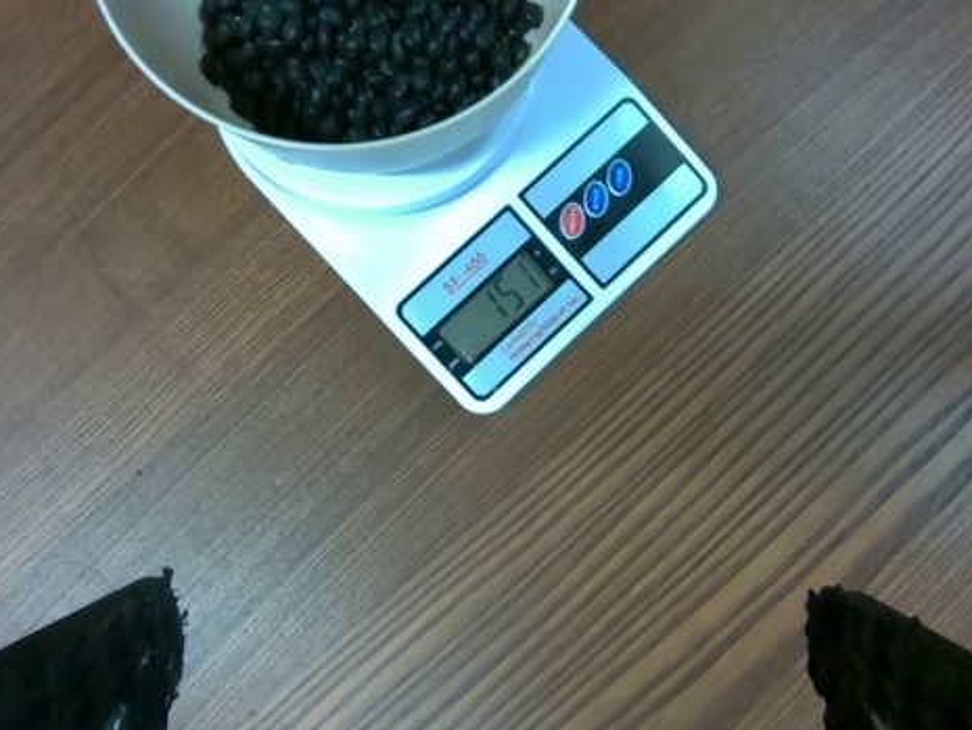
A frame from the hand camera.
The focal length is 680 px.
(1) If the gripper moves 0.14 m in the direction it points, is it still short of the display near x=517, y=289, or not?
Solution: Yes.
(2) How do I get my jaws over to the white bowl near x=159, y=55? Need all three directions. In m, please.
Solution: 0.121 to the left / 0.070 up / 0.184 forward
(3) How far apart are the jaw tips and the white scale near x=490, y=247, in m? Leave out the unit.
Solution: 0.217
(4) how far is the display near x=517, y=289 off the gripper centerline, left or right, in m?
Solution: 0.002 to the right
